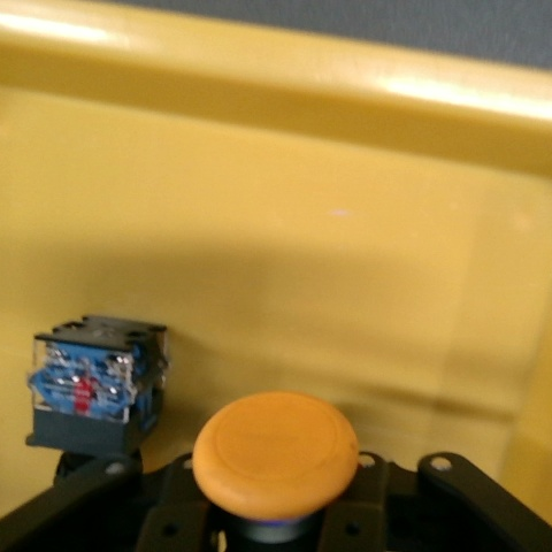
Prompt: camera to the yellow button distance pls
Give it in inches. Tell me briefly.
Response: 4.2 in, roughly.

Prompt: Edge to edge, how wide is the yellow button? Give it in inches. Tell me briefly.
Response: The yellow button: about 1.6 in.

